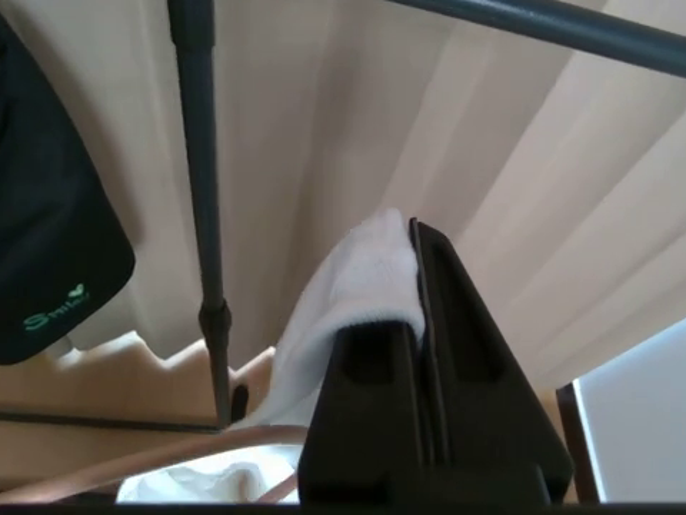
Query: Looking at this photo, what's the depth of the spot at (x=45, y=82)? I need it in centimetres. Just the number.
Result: 44.9
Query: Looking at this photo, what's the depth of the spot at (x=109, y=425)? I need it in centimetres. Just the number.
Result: 111.8
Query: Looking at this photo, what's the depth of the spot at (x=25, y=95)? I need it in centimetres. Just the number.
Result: 44.4
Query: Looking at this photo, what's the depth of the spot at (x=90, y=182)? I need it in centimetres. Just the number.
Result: 52.9
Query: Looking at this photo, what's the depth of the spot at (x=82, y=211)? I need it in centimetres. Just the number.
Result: 53.8
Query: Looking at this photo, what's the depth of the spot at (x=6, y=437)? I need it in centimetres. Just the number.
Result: 106.1
